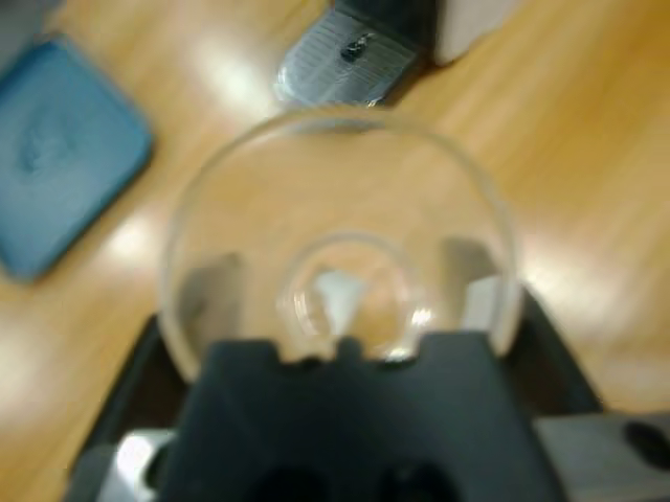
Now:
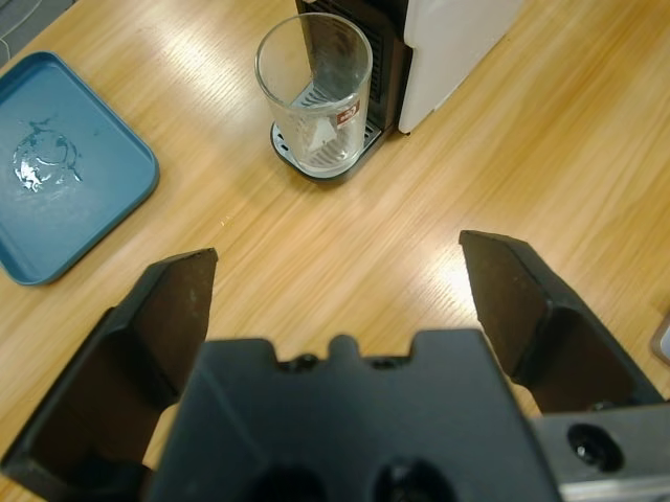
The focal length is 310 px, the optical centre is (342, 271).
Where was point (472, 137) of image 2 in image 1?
[532, 61]
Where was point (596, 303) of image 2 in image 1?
out of view
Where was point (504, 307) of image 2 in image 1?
on the gripper
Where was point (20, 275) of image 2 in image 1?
[13, 270]
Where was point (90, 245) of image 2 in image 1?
[80, 231]
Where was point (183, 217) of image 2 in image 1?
[179, 193]
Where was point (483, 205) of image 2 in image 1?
[556, 143]
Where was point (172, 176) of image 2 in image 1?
[168, 149]
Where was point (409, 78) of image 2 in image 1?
out of view
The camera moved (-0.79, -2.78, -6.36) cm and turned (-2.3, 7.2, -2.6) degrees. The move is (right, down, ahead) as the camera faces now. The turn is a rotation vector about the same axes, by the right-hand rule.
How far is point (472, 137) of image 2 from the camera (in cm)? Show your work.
Same point in image 1: (532, 61)
Lens distortion: small
Corrected for the turn = (532, 61) rotated by (2.3, -7.2, 2.6) degrees = (495, 65)
Shift in y = 65 − 137 = -72 px
Pixels from centre = 65 − 271 = -206 px
Depth = (focal length × move down − pixels from centre × move ahead) ÷ shift = (310 × (-2.78) − (-206) × (-6.36)) ÷ (-72) = (-861.8 − 1310.16) ÷ (-72) = -2171.96 ÷ (-72) = 30.2 cm
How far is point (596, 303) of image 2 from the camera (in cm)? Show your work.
Same point in image 1: out of view, so can't triangulate
Depth ≈ 26.0 cm
